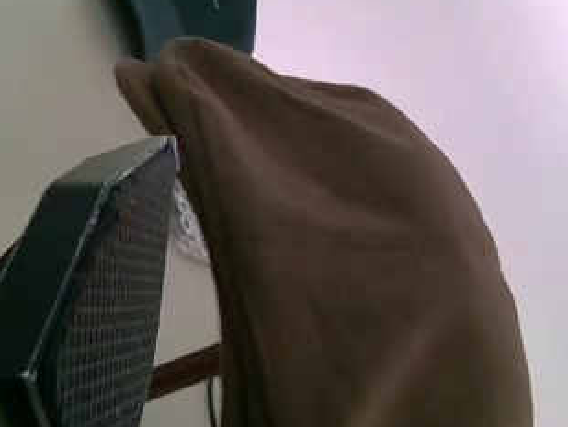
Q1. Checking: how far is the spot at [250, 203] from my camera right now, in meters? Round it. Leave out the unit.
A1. 0.14

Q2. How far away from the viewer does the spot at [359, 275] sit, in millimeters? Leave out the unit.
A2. 150

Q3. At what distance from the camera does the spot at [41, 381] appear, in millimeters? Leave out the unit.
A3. 62

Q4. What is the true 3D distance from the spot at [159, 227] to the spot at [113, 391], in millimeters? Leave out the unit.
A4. 26

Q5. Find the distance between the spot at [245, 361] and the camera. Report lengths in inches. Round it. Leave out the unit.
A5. 5

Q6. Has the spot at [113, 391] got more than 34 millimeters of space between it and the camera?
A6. yes

